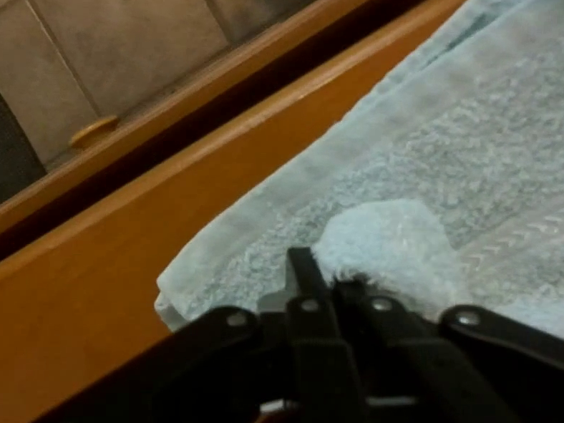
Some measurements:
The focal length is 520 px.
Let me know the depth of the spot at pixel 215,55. 111.2 centimetres.
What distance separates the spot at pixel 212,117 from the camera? 34.1 centimetres.
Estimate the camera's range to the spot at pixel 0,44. 113.5 centimetres.
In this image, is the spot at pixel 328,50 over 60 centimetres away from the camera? No.
